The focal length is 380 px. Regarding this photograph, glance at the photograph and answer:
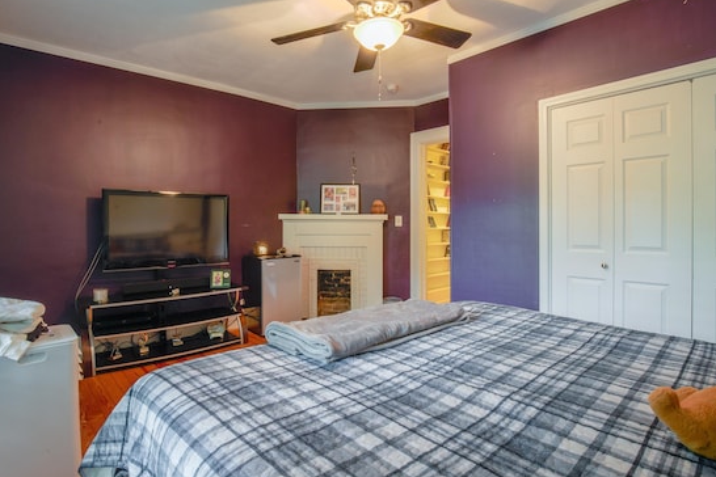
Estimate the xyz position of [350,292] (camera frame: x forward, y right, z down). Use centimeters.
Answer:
(442, -9, 62)

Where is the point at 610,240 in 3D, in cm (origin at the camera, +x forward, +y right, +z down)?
(248, 160, 1)

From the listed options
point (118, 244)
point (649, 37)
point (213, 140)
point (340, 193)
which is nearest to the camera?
point (649, 37)

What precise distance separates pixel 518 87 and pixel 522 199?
0.84 m

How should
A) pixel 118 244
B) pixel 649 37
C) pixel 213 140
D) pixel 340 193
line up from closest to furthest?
pixel 649 37
pixel 118 244
pixel 213 140
pixel 340 193

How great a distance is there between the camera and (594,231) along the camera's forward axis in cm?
254

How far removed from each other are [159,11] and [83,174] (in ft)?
4.98

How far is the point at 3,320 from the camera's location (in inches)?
56.3

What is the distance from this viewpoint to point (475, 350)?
1.39m

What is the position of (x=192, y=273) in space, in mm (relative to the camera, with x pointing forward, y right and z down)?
(3634, -1606, 329)

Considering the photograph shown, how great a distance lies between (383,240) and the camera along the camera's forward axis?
14.5ft

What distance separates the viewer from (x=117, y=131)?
3.19m

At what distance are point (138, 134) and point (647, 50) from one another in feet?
12.6

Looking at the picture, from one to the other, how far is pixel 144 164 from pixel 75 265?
3.33 feet

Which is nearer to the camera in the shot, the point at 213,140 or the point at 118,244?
the point at 118,244

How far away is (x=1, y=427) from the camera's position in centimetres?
144

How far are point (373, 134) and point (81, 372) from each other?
353 centimetres

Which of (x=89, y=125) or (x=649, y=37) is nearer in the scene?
(x=649, y=37)

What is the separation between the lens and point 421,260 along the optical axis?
4.27 m

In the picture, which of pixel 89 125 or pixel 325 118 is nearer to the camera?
pixel 89 125

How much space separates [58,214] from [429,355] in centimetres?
315

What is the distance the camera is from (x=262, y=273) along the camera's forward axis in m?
3.79

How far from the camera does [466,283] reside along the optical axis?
317 cm
